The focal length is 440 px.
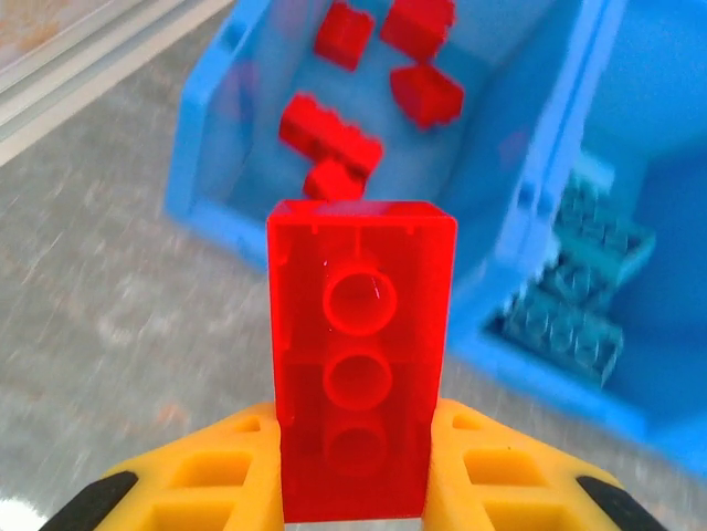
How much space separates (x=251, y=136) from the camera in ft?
0.878

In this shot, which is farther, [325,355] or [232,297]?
[232,297]

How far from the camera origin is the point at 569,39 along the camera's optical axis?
0.215 m

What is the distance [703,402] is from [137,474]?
0.869ft

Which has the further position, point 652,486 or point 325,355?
point 652,486

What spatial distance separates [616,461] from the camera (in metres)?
0.303

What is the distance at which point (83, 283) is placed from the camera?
248 millimetres

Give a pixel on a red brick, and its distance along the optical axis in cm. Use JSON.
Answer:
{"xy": [360, 353], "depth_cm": 7.5}

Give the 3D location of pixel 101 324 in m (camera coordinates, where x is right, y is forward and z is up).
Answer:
(-0.141, 0.246, -0.033)

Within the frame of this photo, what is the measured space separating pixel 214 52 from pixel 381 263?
14.9 centimetres

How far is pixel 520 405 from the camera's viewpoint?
0.294 meters

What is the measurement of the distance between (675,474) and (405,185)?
11.23 inches

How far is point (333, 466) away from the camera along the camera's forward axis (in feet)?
0.265

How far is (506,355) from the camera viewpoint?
23.6cm

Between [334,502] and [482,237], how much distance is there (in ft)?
0.487

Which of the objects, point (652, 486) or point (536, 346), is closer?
point (536, 346)

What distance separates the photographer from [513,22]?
0.972ft

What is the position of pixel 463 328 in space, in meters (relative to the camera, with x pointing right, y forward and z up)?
(0.058, 0.219, -0.031)
